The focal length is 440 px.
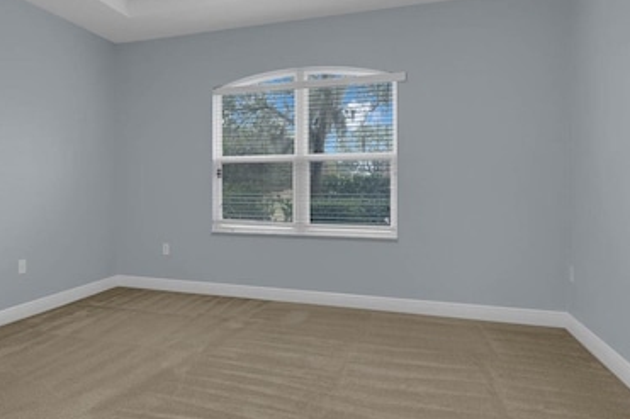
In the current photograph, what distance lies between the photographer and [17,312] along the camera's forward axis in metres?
3.47

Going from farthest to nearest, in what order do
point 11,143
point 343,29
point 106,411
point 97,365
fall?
point 343,29, point 11,143, point 97,365, point 106,411

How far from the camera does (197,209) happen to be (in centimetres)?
451

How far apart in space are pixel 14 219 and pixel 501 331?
4035mm

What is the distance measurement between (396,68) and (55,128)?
3188 millimetres

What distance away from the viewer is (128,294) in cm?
440

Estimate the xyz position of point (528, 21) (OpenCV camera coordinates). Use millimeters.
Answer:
(1721, -1559, 3766)

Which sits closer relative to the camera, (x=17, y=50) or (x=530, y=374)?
(x=530, y=374)

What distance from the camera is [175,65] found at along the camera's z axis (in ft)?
14.7

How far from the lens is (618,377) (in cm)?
286

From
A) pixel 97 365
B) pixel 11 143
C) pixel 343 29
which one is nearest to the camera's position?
pixel 97 365

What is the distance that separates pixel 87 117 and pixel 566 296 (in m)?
4.60

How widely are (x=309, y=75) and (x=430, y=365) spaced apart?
2769mm

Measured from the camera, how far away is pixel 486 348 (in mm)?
3258

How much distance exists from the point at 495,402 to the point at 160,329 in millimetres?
2313

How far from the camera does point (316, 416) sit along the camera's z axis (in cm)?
221

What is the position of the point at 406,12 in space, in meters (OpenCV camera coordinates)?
(0.79, -1.77, 3.97)

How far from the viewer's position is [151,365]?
2714 millimetres

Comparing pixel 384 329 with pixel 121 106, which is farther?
pixel 121 106

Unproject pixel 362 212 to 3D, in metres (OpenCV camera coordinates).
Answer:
(0.42, 0.02, 4.28)

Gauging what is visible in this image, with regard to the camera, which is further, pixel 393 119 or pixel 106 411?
pixel 393 119

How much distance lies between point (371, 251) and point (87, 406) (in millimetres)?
2648

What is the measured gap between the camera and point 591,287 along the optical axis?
10.9 feet
